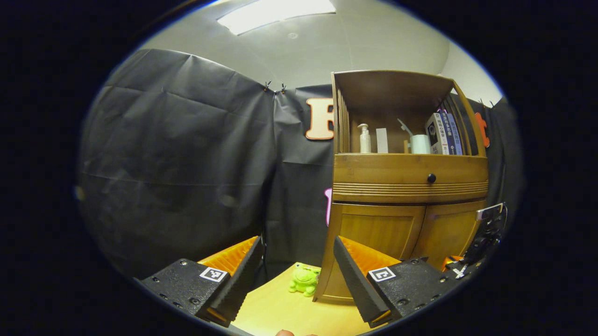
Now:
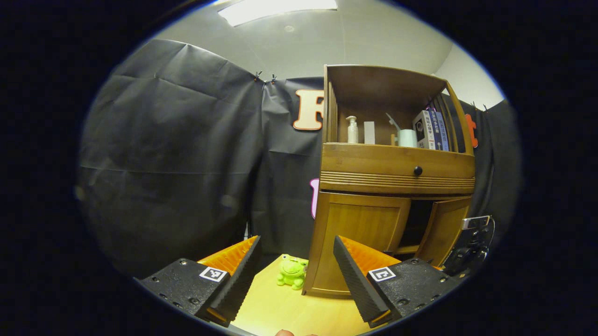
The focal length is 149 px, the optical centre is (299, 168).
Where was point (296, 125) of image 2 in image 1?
[308, 135]
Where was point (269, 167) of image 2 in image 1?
[283, 178]
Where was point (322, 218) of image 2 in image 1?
[335, 229]
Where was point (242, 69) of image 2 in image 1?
[250, 80]
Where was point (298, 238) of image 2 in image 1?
[312, 248]
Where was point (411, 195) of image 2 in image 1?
[425, 204]
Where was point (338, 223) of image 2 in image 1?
[350, 234]
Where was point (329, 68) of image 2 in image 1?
[336, 75]
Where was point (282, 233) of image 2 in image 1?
[296, 243]
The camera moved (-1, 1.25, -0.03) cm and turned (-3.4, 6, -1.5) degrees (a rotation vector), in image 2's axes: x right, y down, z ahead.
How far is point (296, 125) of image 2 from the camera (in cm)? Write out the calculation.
In image 1: (308, 135)
Lens distortion: too large to triangulate
Depth ≈ 86.8 cm
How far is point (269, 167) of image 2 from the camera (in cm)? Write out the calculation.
In image 1: (283, 178)
Lens distortion: small
Without the rotation = (283, 178) rotated by (3.4, -6, 1.5) degrees = (267, 169)
Shift in x = 267 − 269 = -2 px, too small to triangulate
Depth ≈ 80.3 cm
